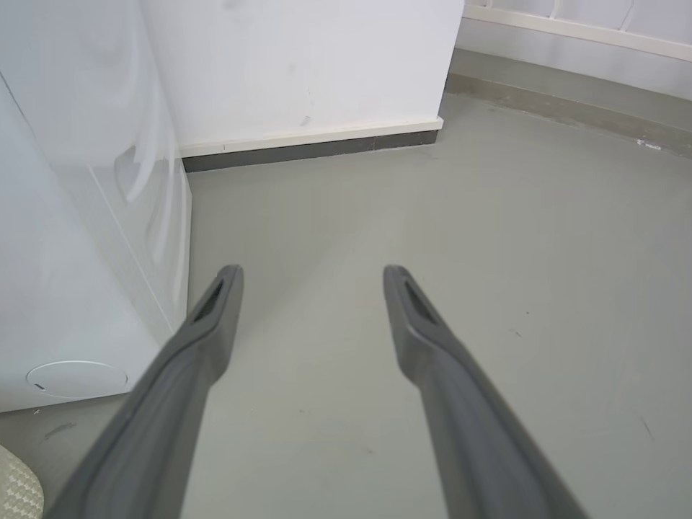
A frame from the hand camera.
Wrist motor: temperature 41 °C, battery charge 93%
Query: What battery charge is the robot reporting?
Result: The battery charge is 93%.
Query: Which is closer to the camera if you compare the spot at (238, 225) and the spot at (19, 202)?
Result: the spot at (19, 202)
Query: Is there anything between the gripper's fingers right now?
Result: No, the gripper is open and isn't holding anything.
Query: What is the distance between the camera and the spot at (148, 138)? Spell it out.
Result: fifty centimetres
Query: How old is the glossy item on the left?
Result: Can't tell from the photo
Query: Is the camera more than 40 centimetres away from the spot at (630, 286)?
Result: yes
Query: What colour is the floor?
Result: Grey
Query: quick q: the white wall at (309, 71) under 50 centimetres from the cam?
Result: no
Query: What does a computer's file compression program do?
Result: It makes files smaller so they take up less storage space or send faster.
